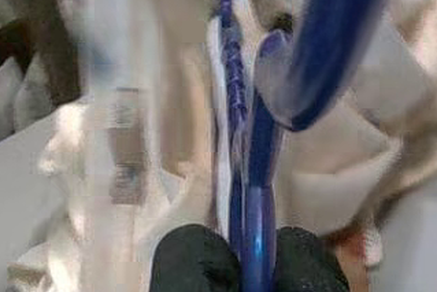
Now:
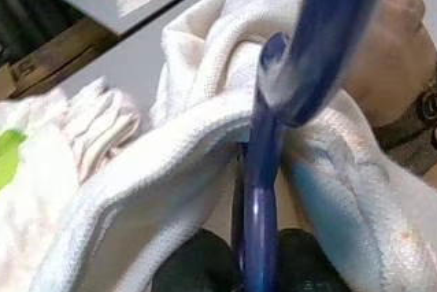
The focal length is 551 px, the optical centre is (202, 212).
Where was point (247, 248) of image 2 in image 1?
on the gripper
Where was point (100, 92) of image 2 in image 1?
out of view
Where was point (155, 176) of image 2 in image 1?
moved
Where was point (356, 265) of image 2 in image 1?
moved
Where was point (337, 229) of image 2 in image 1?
moved
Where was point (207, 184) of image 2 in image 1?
moved
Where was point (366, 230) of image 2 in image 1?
moved
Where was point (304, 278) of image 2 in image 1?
on the gripper
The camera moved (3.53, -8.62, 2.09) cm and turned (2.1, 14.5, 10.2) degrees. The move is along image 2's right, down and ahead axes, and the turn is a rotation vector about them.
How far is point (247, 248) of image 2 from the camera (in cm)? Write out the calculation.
In image 1: it moves with the camera, so can't triangulate
Estimated depth ≈ 7.9 cm
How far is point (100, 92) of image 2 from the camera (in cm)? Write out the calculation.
In image 1: out of view, so can't triangulate
Estimated depth ≈ 58.9 cm
